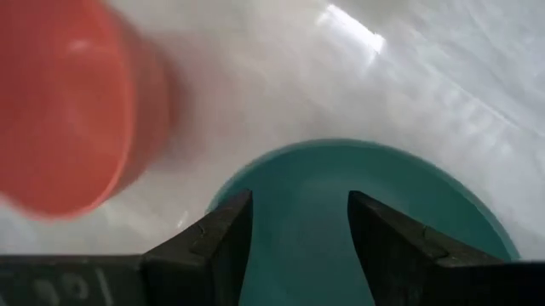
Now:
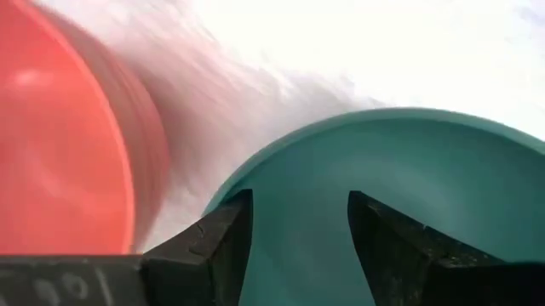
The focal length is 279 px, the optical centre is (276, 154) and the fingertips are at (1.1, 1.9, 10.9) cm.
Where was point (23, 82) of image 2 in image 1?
[74, 49]
